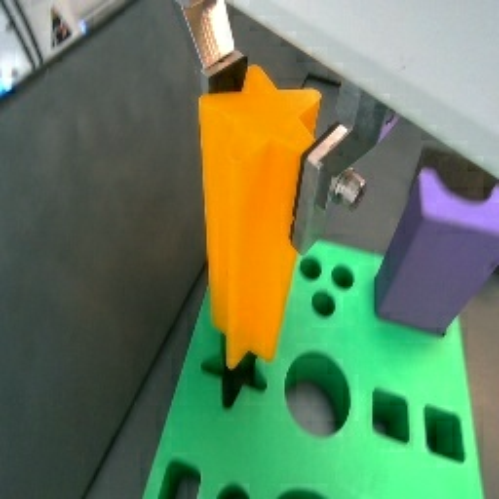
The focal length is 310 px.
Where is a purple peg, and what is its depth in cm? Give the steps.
Position in the image: (445, 244)
Edges: (414, 326), (465, 199)
Span in the image = √((465 − 414)² + (326 − 199)²) = 137 px
Actual span ≈ 9.8 cm
Depth = focal length × actual span ÷ span in the image = 310 × 9.8 ÷ 137 = 22.2 cm
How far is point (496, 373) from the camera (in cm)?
29.9
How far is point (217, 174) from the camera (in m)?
0.139
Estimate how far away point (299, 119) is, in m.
0.127
